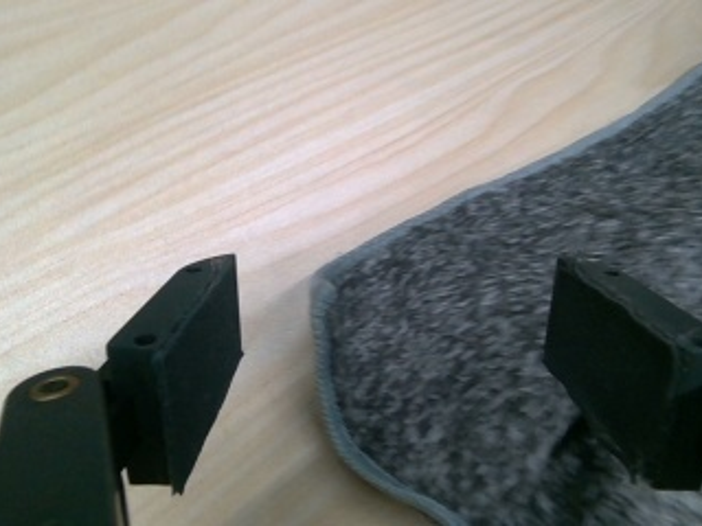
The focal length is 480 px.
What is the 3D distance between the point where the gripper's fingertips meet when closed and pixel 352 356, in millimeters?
32

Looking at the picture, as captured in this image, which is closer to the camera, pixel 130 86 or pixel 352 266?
pixel 352 266

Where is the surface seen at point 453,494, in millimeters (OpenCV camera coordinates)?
(24, 54, 110)

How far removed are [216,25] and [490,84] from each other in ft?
0.38

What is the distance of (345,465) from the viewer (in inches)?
4.89

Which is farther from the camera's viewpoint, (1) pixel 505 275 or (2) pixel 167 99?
(2) pixel 167 99

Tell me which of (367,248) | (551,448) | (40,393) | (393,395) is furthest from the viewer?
(367,248)

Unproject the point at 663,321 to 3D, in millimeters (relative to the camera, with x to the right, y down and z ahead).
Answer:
(48, 9, 72)

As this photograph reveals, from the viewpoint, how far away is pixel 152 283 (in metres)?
0.14

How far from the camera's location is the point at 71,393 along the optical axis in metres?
0.06

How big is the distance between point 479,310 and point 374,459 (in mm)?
50

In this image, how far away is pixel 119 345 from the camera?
6.6cm

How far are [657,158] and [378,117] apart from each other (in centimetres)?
11.3

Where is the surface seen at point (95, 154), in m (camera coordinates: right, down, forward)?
(-0.084, -0.036, 0.156)

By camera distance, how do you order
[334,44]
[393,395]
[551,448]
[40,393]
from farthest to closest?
[334,44] → [393,395] → [551,448] → [40,393]

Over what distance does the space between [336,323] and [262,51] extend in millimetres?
117

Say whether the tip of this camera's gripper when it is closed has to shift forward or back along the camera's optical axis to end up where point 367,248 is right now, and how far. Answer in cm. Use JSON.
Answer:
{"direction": "forward", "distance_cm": 4.0}

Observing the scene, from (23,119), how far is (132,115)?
3.5 centimetres

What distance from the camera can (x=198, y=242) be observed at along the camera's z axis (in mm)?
147

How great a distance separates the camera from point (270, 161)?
0.17 m

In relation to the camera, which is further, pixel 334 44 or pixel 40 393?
pixel 334 44

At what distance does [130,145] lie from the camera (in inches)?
6.27

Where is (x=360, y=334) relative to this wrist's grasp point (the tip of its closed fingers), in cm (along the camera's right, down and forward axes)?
(-0.8, 1.4, 2.6)

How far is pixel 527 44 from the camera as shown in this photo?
0.702ft

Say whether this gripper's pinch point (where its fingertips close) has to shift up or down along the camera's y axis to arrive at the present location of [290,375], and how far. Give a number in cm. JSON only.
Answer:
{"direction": "down", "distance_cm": 2.5}

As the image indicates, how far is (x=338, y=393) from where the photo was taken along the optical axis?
0.13 metres

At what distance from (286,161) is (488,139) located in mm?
79
